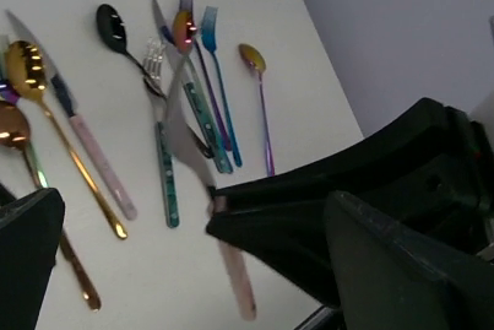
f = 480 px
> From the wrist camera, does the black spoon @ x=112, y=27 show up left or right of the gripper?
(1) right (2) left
2
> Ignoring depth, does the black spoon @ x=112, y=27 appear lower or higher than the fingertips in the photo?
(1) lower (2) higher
2
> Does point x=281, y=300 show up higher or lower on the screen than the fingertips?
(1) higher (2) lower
2
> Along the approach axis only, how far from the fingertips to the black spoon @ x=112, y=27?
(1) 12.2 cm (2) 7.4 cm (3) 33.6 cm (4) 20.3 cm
3
